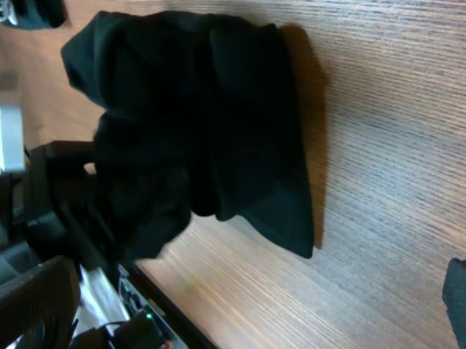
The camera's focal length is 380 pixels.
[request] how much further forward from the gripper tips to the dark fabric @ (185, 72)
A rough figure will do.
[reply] 15 cm
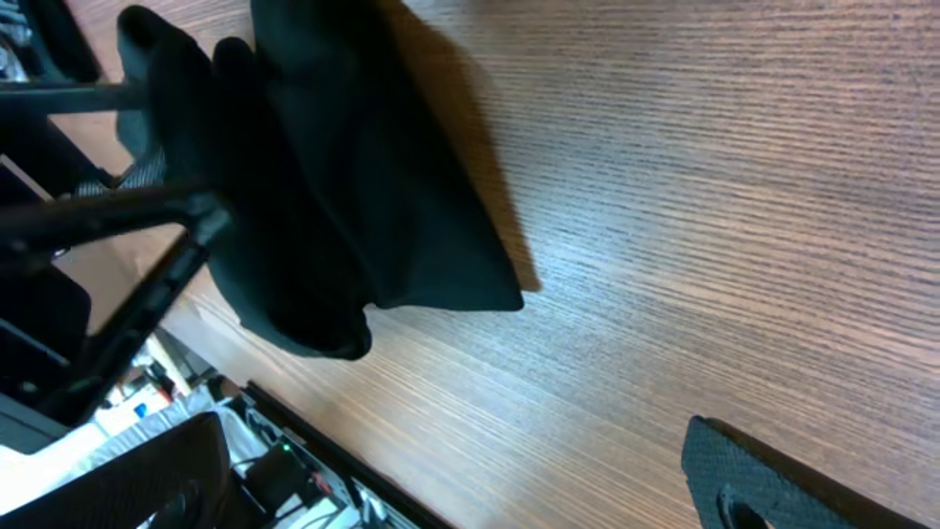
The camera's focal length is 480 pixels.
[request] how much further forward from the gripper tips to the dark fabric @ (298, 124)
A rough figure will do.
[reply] 12 cm
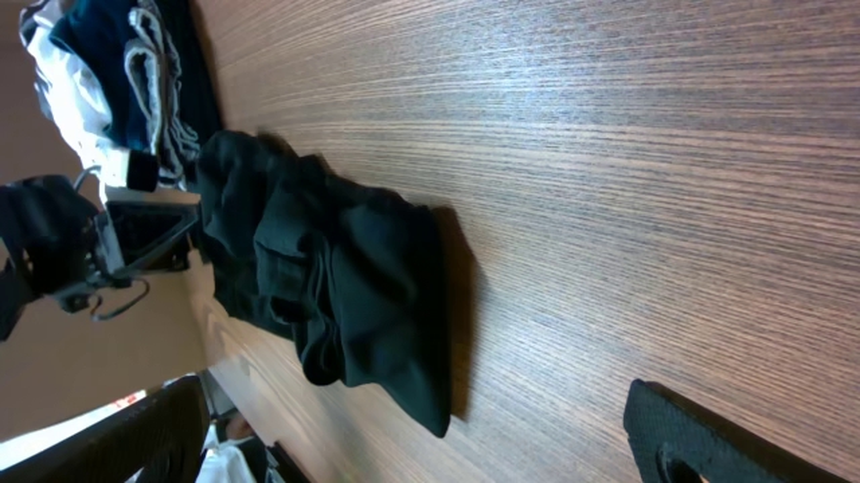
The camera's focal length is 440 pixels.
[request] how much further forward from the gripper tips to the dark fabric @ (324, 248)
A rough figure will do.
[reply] 17 cm
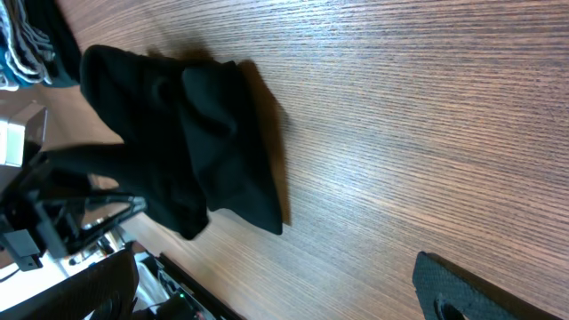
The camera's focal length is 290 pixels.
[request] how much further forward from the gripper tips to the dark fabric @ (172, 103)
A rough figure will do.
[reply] 16 cm
